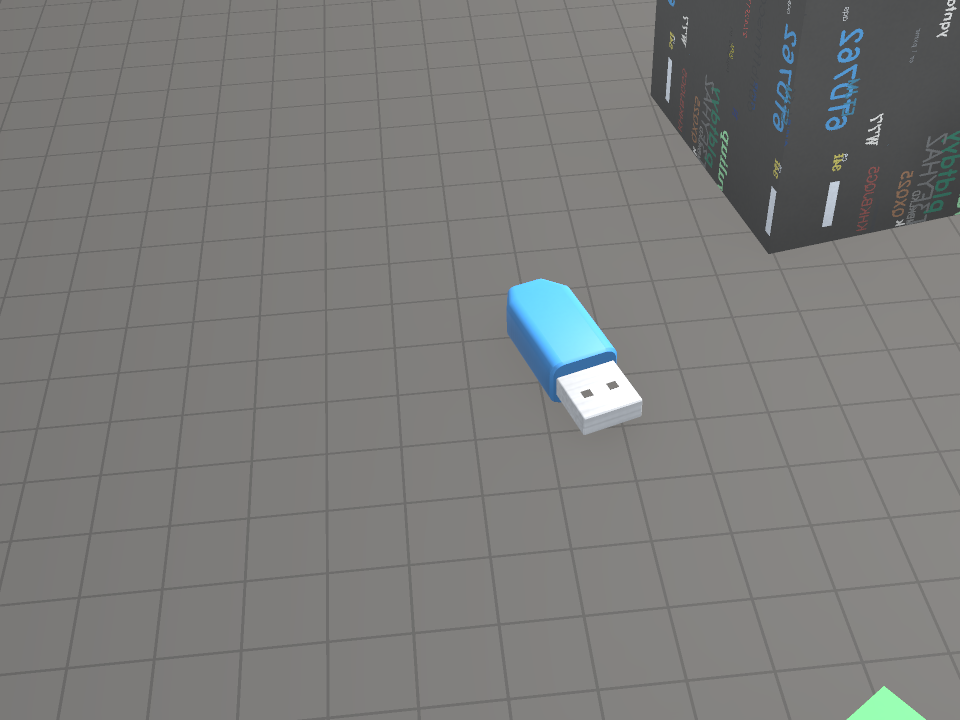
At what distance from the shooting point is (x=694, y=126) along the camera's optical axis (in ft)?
0.96

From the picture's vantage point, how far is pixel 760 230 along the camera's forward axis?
0.27 metres

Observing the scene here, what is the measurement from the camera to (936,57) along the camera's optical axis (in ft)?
0.81

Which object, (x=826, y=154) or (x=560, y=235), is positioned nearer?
(x=826, y=154)

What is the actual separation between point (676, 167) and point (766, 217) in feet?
0.12

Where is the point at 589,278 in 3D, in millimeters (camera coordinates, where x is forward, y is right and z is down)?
(266, 23, -17)

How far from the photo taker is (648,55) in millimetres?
335

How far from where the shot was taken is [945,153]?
0.26 metres

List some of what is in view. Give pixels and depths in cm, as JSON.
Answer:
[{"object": "plug", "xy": [570, 355], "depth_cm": 23.3}]

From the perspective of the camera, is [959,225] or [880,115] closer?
[880,115]

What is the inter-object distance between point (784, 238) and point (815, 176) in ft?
0.05

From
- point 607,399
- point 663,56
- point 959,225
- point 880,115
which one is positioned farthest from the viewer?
point 663,56

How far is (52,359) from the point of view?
0.25m

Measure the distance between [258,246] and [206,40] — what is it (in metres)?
0.10

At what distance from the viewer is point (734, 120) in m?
0.27

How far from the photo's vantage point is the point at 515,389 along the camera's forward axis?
0.24 meters

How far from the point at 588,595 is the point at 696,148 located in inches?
5.17

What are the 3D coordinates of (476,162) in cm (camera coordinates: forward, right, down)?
(30.0, -0.1, -4.8)
